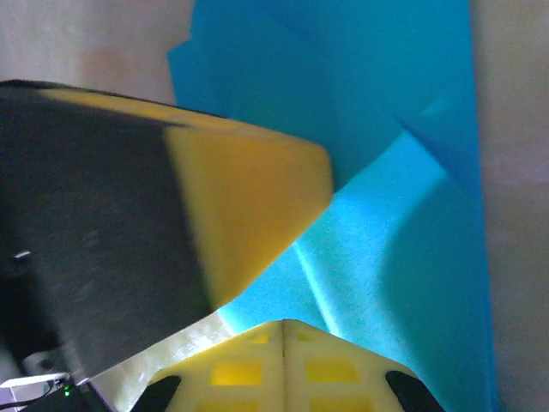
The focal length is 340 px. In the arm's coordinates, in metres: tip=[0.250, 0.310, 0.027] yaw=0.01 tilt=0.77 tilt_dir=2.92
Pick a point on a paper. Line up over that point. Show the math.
Paper: pixel (403, 215)
Spot straight below the gripper: (314, 315)
Error right in the image: about 0.025 m
Error up in the image: about 0.037 m
Image right, in the arm's axes = (cos(yaw), sin(yaw)) = (cos(0.01), sin(0.01)) = (1.000, 0.010)
Image up, in the arm's axes = (-sin(yaw), cos(yaw)) = (-0.010, 1.000)
Move = error right * image right + error up * image up = 0.025 * (1.000, 0.010) + 0.037 * (-0.010, 1.000) = (0.025, 0.037) m
Goal = tip + move = (0.250, 0.310) + (0.025, 0.037) = (0.275, 0.347) m
Length of the move = sqrt(0.025^2 + 0.037^2) = 0.045 m
Lined up already (within 0.02 m)? 0.045 >= 0.02, so no
